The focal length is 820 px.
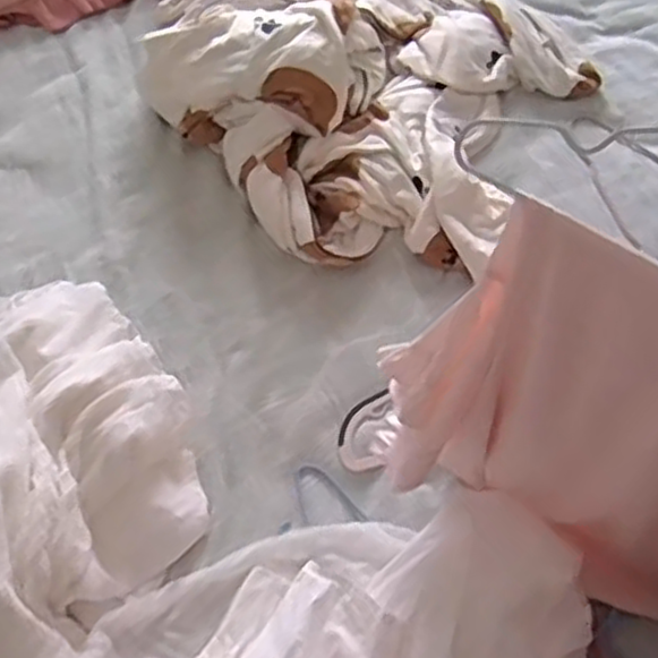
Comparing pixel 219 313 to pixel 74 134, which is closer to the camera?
pixel 219 313

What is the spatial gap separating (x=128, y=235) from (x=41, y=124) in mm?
234

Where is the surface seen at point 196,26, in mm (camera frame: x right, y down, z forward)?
(-174, -397, 1021)

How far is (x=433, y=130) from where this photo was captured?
3.394 ft

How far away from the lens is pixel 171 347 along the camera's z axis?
0.928 meters

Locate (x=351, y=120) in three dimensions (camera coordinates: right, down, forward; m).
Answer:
(0.029, -0.270, 1.029)

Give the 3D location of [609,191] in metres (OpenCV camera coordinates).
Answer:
(0.371, -0.185, 1.084)

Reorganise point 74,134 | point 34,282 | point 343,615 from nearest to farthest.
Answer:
point 343,615
point 34,282
point 74,134

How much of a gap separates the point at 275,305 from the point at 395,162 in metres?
0.237

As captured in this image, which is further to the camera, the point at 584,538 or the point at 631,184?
the point at 631,184

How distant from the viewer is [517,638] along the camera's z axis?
0.692 meters

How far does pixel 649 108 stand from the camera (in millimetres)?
1156

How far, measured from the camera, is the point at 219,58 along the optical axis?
38.99 inches

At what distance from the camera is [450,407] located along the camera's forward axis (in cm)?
67.3

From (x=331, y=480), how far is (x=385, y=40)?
2.114ft

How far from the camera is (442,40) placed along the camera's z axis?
1129 mm

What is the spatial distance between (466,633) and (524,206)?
35.9 centimetres

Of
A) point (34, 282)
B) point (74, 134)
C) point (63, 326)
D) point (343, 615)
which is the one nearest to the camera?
point (343, 615)

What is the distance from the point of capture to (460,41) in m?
1.119

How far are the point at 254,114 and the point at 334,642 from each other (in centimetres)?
61.3

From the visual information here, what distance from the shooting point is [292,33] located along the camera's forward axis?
98.9 centimetres

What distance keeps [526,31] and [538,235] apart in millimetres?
769
